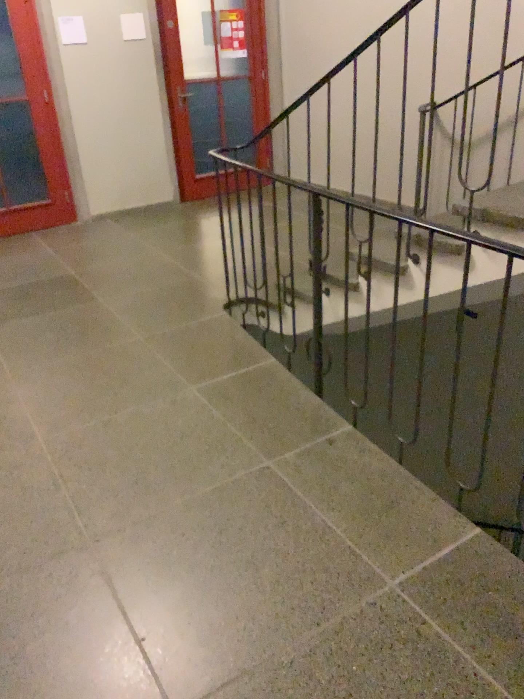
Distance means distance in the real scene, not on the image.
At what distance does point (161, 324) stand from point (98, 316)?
446mm

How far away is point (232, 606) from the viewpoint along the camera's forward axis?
165cm

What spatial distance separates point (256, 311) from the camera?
3396 millimetres

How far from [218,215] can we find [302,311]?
0.77 meters

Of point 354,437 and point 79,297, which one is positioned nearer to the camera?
point 354,437

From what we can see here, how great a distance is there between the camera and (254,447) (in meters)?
2.32

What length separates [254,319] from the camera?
10.9 feet

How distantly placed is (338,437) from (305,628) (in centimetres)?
88

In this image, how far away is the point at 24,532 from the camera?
6.41ft

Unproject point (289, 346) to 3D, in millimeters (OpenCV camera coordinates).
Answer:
(146, 25, 2988)

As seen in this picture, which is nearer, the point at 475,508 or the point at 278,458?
the point at 475,508

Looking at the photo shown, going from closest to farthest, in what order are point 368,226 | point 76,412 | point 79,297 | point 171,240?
point 368,226, point 76,412, point 79,297, point 171,240

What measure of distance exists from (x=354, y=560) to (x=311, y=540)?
153mm

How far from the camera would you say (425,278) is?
1.98 m

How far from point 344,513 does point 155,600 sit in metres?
0.66

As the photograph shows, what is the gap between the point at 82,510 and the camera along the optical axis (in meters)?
2.03

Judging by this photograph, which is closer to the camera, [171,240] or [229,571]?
[229,571]

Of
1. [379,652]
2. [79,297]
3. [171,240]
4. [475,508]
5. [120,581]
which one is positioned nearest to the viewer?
[379,652]

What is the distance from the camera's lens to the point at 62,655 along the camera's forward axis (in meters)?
1.55

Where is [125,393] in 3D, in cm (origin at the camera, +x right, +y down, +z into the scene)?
(-63, 24, 273)

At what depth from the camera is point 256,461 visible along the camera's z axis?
2.24 m

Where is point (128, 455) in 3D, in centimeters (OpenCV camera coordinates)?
(-52, 45, 231)

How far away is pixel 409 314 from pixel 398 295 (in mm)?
155
